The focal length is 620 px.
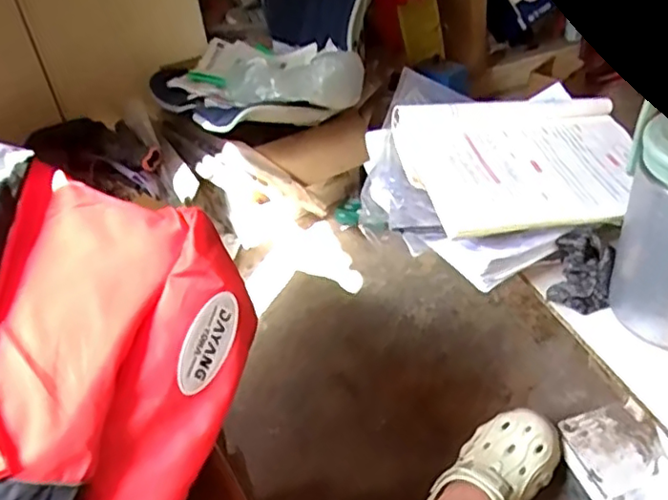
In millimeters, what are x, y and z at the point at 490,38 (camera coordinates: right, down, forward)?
(495, -671, 1968)

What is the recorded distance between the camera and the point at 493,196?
66.4 cm

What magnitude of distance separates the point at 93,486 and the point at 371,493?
522 mm

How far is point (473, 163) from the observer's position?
704 millimetres

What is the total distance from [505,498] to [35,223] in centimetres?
66.3

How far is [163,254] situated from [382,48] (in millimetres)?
1188

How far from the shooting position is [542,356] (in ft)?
3.735

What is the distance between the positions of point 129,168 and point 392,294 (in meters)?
0.594

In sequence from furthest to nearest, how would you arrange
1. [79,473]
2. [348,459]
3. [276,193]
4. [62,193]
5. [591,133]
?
[276,193] > [348,459] > [591,133] > [62,193] > [79,473]

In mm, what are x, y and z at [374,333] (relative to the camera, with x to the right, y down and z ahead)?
(81, 166, 1233)

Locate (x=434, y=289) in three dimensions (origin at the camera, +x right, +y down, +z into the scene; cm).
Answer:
(21.5, 8.5, 132.5)

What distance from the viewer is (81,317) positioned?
544mm

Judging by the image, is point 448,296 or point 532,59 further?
point 532,59

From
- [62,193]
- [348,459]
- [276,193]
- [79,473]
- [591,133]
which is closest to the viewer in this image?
[79,473]

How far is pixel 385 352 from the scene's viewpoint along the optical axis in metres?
1.193

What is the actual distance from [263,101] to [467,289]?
575mm

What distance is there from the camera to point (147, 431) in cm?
55.1

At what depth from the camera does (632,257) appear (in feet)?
1.946

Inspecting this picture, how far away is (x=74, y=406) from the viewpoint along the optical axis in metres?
0.520

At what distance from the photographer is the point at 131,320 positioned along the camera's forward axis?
0.557m

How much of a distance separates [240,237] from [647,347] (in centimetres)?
100.7

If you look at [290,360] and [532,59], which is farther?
[532,59]

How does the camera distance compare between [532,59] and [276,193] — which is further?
[532,59]
